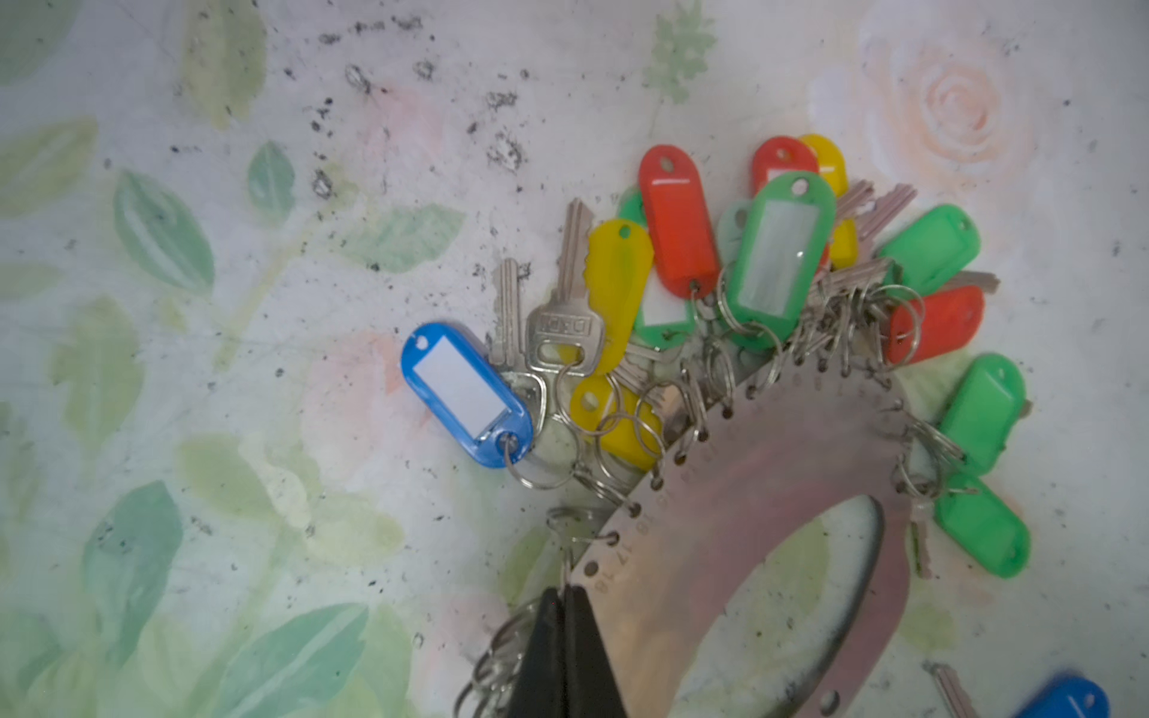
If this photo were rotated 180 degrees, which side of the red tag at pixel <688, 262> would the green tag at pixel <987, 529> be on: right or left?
left
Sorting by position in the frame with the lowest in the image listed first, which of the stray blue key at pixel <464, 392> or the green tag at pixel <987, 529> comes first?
the green tag
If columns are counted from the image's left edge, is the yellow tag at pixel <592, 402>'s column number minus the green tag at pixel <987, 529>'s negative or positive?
negative
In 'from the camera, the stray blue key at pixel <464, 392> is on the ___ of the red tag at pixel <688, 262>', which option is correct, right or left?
left
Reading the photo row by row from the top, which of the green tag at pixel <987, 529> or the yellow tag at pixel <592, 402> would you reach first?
the yellow tag
